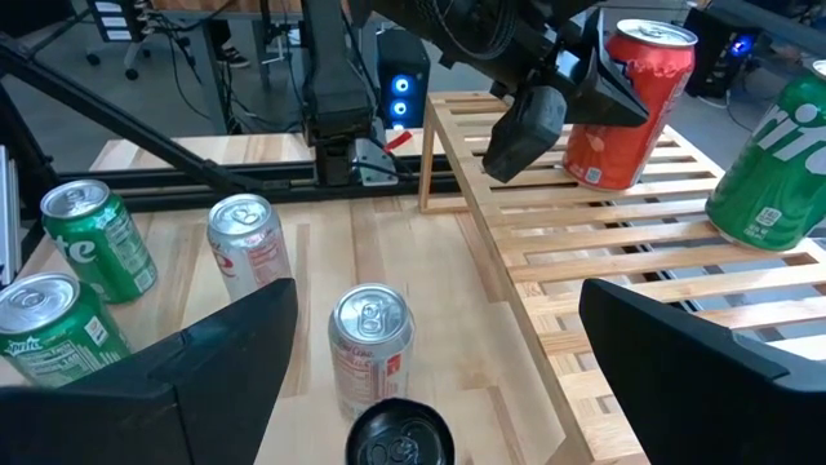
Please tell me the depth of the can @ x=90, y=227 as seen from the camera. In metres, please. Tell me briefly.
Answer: The camera is separated from the can @ x=90, y=227 by 0.372 metres.
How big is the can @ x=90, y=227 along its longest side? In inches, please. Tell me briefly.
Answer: In the real world, the longest dimension of the can @ x=90, y=227 is about 5.0 inches.
